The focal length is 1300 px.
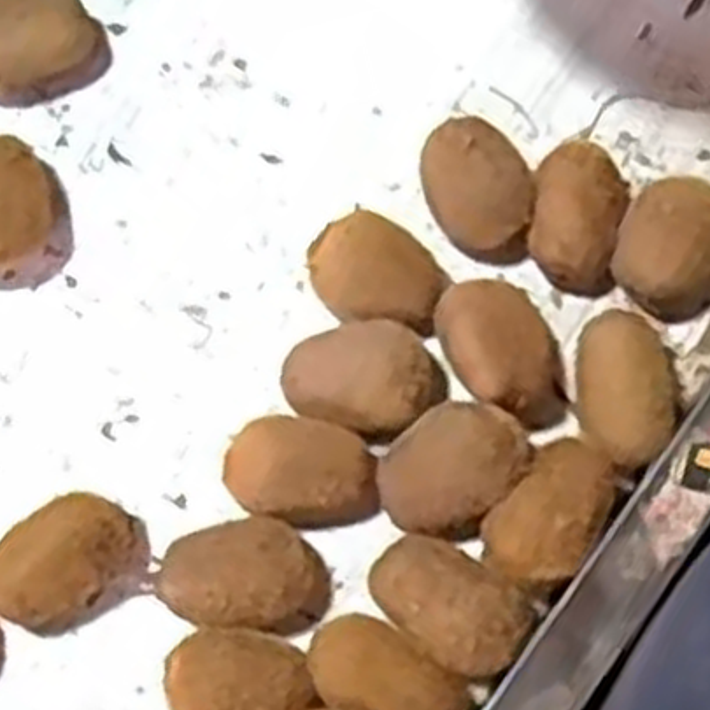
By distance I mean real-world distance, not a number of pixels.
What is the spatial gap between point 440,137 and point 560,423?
12.8cm

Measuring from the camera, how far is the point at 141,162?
0.569 metres

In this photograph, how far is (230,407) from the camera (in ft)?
1.781

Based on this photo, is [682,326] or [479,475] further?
[682,326]

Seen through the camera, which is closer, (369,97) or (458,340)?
(458,340)

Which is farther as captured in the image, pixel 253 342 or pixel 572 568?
pixel 253 342

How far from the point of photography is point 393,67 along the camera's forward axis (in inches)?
22.91

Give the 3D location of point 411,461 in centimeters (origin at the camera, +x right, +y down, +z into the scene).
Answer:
(2.2, 4.2, 50.5)

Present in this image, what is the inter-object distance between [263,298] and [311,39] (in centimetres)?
12.2

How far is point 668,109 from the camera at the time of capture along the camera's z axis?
1.889 feet

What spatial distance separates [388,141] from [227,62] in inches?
3.17

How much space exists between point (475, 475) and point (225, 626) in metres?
0.112

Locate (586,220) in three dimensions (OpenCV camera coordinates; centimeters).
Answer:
(9.3, -5.4, 52.9)

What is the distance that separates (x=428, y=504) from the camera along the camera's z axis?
505mm

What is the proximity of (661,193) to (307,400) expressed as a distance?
0.167m

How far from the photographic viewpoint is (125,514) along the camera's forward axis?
51.4 centimetres

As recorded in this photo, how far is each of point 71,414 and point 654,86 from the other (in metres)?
0.290

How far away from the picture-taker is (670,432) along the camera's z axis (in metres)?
0.510

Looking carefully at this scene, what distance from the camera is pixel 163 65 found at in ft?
1.902

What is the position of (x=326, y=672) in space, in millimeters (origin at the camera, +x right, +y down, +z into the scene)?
(-11, 121, 489)

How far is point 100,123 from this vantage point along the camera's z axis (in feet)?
1.881
